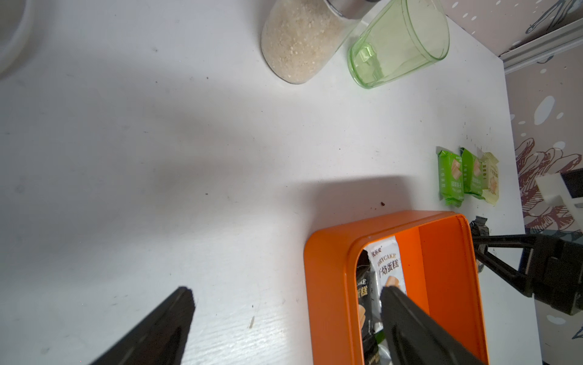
how much do we translate the arm in the plane normal to the approach direction to target the translucent green cup seen at (400, 43)
A) left: 0.103 metres, up: 0.107 metres B) right: 0.103 metres, down: 0.107 metres C) left: 0.103 metres, down: 0.107 metres D) right: 0.103 metres, up: 0.107 metres
Answer:
D
how far from the white packet seen at (386, 265) are the gripper tips right now
A) 0.073 metres B) 0.134 metres C) 0.248 metres
Answer:
B
Project the fingertip-to-translucent green cup seen at (400, 43) vector onto the approach axis: how long is it?
A) 0.158 metres B) 0.257 metres C) 0.418 metres D) 0.097 metres
Answer:
A
